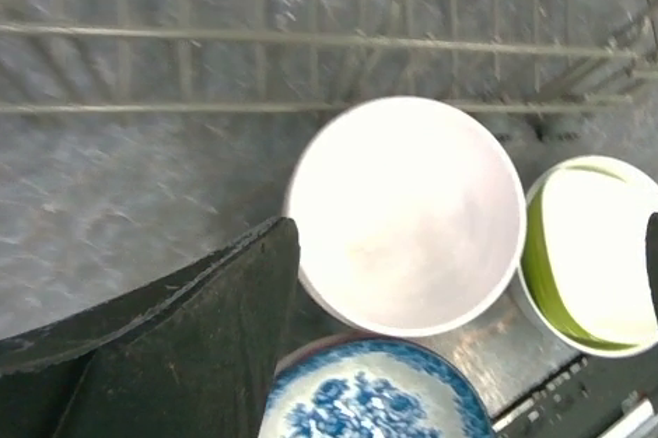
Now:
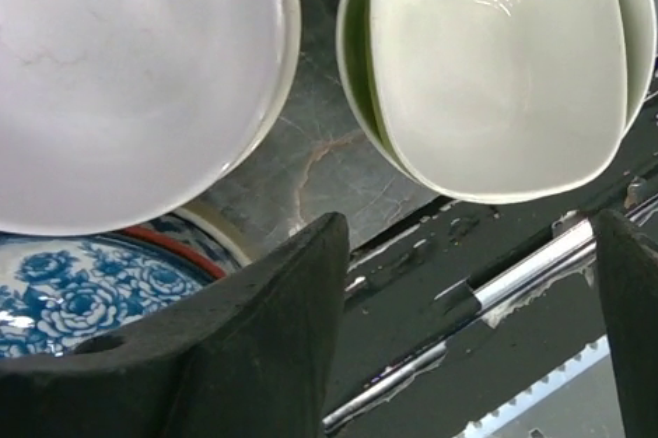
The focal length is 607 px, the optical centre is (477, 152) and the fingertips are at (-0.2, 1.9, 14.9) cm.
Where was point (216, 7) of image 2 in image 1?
[475, 222]
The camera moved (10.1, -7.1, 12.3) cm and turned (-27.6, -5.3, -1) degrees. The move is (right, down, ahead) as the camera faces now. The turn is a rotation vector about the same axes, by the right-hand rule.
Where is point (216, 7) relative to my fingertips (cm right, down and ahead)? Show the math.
Same point in image 1: (475, 222)
Lens distortion: small
With the camera's turn undone = (475, 222) rotated by (27.6, 5.3, 1) degrees = (536, -81)
Disparity in x = 536 - 216 = 320 px
Pixels from centre = 536 - 477 = 59 px
Depth = (focal length * move right - pixels from centre * move ahead) / disparity = (607 * 10.1 - 59 * 12.3) / 320 = (6130.7 - 725.7) / 320 = 5405 / 320 = 16.9 cm
Right of the camera = (x - centre x) * depth / focal length = (216 - 477) * 16.9 / 607 = -7.3 cm
Down from the camera = (y - centre y) * depth / focal length = (7 - 152) * 16.9 / 607 = -4.0 cm
Offset = (right, down, depth) - fingertips = (-7.3, -4.0, 16.9) - (-0.2, 1.9, 14.9) = (-7.1, -5.9, 2.0) cm
Between the fingers? no
